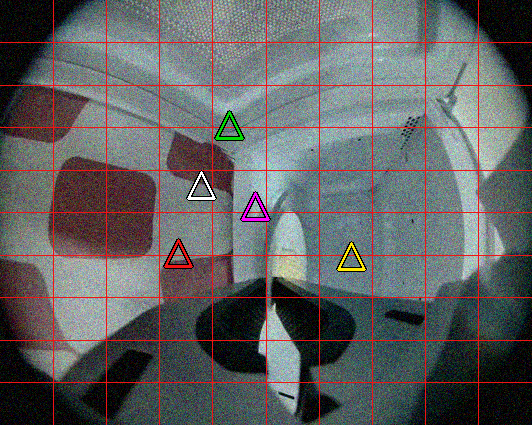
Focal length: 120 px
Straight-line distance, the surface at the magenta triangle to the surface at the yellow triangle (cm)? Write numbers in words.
thirty centimetres

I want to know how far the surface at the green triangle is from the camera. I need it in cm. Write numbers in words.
nine centimetres

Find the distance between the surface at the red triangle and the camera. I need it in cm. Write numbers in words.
ten centimetres

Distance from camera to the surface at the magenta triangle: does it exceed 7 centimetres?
yes

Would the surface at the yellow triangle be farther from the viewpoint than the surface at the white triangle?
yes

